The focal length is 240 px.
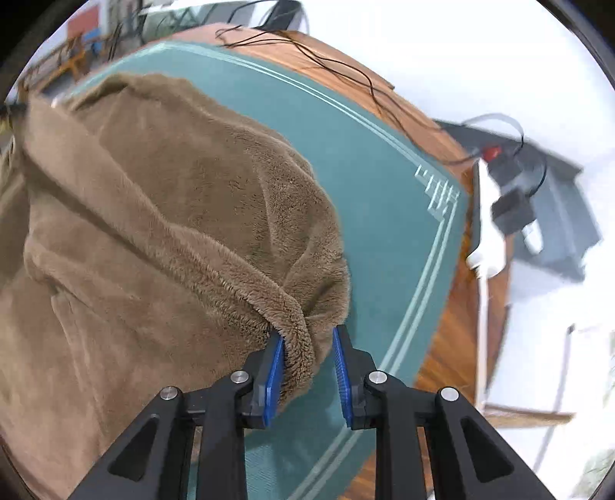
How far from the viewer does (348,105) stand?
0.30 meters

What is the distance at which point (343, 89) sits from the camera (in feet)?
1.04

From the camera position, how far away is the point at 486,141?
1.10 metres

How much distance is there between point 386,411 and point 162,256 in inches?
6.05

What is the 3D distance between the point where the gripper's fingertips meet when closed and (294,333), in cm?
1.3

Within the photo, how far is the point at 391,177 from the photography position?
262mm

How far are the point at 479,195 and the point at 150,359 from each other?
44.1cm

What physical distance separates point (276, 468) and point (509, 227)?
387mm

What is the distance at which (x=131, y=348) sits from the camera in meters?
0.12

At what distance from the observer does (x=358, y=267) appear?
0.21 meters

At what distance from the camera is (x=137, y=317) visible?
128mm

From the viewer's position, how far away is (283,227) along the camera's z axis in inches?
6.68

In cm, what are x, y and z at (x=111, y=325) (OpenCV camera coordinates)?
(-14.2, 4.0, 12.1)

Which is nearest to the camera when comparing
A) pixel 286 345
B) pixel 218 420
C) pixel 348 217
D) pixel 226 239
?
pixel 218 420

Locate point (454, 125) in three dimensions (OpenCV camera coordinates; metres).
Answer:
(0.999, -0.983, 1.173)

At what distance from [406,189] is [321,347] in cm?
21.9

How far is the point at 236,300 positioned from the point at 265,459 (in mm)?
127

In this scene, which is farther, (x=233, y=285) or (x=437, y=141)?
(x=437, y=141)

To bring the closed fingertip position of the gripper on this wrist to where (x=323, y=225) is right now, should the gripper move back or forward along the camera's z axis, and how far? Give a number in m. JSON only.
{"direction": "forward", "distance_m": 0.042}

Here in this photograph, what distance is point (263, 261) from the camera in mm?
162

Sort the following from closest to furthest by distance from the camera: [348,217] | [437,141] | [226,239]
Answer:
[226,239]
[348,217]
[437,141]

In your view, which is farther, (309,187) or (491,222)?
(491,222)

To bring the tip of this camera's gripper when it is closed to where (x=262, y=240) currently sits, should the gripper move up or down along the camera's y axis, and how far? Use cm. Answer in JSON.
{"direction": "up", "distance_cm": 5.7}

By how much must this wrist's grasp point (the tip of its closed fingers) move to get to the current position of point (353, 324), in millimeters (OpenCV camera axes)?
(36, 10, 61)

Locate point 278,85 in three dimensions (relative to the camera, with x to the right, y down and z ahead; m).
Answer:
(-0.047, -0.276, 0.275)

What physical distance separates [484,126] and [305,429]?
1.81 meters

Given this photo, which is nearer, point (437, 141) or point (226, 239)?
point (226, 239)
